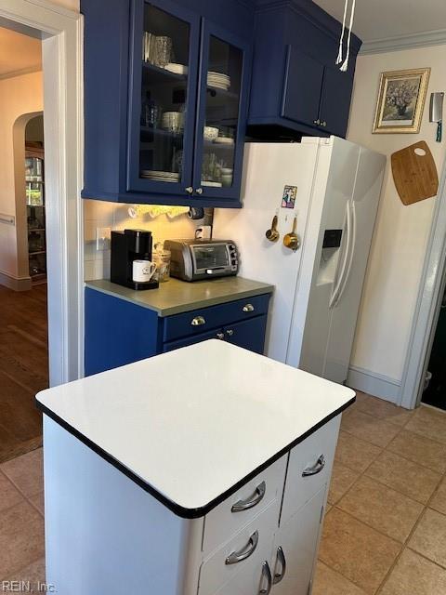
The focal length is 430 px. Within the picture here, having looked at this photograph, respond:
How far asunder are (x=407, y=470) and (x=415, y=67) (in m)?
2.61

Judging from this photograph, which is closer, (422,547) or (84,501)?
(84,501)

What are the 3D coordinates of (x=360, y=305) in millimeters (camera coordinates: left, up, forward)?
(-1077, -62, 3377)

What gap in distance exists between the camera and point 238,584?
1.06 meters

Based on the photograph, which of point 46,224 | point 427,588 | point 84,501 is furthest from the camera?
point 46,224

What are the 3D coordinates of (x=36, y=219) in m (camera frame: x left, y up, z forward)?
(2.63, 1.10, 6.07)

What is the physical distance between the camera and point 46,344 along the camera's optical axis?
3791mm

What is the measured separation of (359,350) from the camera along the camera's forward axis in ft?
11.4

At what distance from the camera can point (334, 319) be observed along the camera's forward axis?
9.87 feet

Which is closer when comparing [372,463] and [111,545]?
[111,545]

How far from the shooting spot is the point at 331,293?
288 cm

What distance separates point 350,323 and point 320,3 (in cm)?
210

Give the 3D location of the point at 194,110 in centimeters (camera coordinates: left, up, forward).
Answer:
(15, 100, 230)

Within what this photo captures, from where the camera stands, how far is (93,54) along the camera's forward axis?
208 centimetres

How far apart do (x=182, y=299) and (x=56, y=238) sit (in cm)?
77

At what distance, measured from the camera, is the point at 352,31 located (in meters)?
2.85

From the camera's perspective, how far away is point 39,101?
4434 mm

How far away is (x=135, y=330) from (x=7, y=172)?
4.02 meters

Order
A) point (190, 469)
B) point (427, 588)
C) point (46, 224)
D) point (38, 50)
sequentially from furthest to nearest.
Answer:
point (38, 50), point (46, 224), point (427, 588), point (190, 469)

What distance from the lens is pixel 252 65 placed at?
2.55m

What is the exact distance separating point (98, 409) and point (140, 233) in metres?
1.41

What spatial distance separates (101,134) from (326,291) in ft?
5.40

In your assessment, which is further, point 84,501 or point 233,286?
point 233,286
